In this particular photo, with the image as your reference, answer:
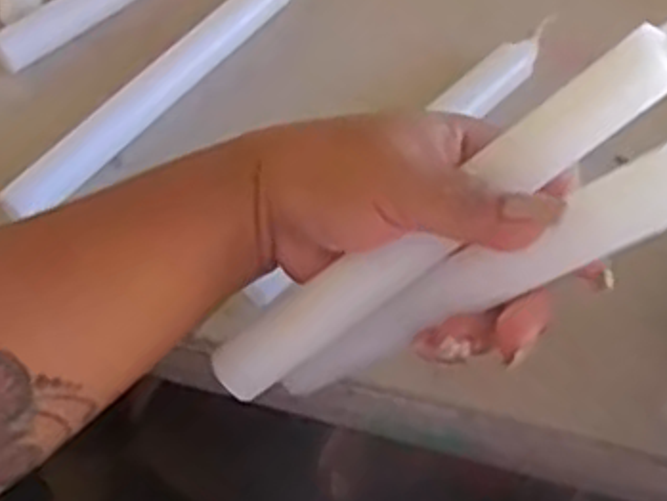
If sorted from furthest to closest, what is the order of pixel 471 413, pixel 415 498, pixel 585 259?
pixel 415 498
pixel 471 413
pixel 585 259

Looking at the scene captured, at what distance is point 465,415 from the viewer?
1.533 ft

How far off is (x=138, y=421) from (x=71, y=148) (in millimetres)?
493

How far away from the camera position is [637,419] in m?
0.442

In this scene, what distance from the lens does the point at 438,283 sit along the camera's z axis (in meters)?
0.371

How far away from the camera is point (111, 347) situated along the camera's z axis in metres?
0.366

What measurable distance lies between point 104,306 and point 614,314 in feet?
0.668

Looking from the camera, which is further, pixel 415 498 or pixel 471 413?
pixel 415 498

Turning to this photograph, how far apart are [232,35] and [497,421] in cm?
23.8

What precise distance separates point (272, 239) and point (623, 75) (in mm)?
131

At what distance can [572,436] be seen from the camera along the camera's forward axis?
456 millimetres

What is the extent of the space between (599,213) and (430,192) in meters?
0.053

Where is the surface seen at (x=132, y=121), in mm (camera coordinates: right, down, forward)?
(-99, -63, 523)

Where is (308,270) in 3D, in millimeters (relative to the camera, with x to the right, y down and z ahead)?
(-9, 7, 387)

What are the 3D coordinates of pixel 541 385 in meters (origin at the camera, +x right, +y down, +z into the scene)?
(0.088, 0.057, 0.454)

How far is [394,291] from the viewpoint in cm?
37.5

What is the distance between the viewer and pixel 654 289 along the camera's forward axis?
42.1 cm

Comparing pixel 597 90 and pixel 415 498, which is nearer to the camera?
pixel 597 90

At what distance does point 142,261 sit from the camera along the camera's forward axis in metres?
0.367

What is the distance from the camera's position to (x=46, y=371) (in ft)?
1.161

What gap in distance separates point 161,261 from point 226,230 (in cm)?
2.5

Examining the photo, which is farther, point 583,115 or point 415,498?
point 415,498

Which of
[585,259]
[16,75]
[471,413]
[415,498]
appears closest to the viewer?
[585,259]
